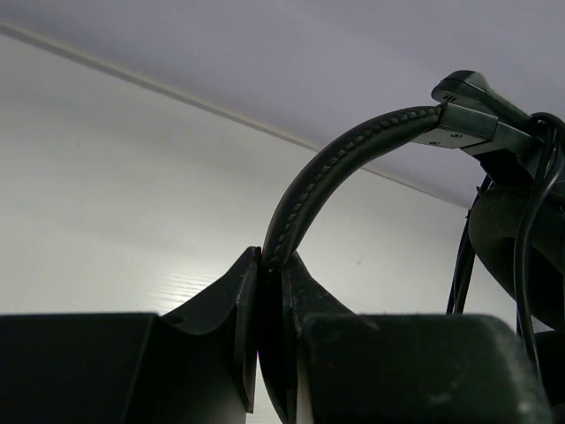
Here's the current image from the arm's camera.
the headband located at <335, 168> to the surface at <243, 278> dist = 5.0 cm.
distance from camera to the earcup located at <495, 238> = 16.3 cm.
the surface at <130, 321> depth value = 3.3 cm.
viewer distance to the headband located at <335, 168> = 12.2 cm.
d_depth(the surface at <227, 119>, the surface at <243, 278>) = 45.8 cm.
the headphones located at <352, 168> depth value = 12.5 cm.
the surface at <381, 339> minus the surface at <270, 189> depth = -51.8 cm.
